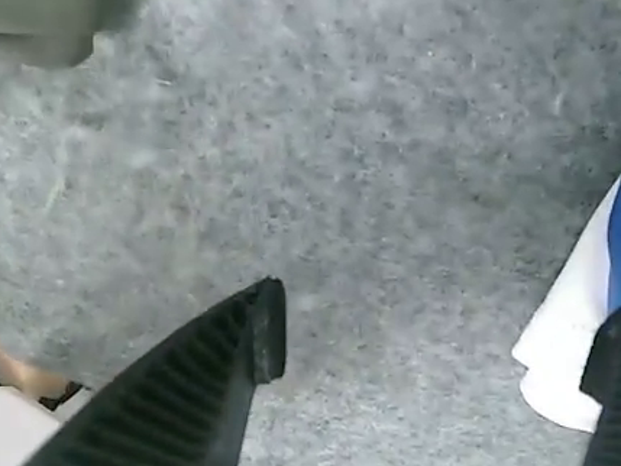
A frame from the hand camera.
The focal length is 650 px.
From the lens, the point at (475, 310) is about 0.225 m away.
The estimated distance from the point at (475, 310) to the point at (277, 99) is 0.100 m.
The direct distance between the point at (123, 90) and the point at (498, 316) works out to 0.143 m.
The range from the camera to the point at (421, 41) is 0.178 m.
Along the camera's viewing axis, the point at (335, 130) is 0.195 m out.
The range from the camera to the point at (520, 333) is 0.228 m.
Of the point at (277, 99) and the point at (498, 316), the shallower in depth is the point at (277, 99).
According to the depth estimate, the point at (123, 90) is 0.195 m from the camera.
